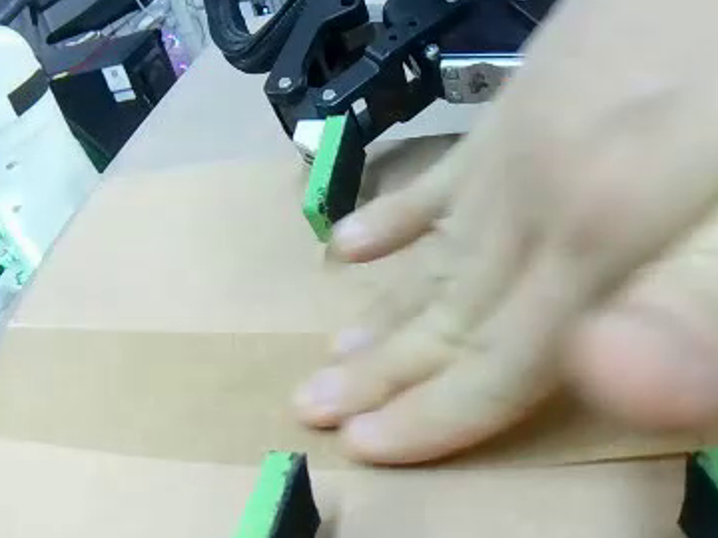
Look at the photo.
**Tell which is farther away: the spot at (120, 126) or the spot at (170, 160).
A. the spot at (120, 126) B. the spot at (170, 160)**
A

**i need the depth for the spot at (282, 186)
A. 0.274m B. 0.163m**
A

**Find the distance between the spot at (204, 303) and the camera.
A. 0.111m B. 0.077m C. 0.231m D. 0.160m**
C

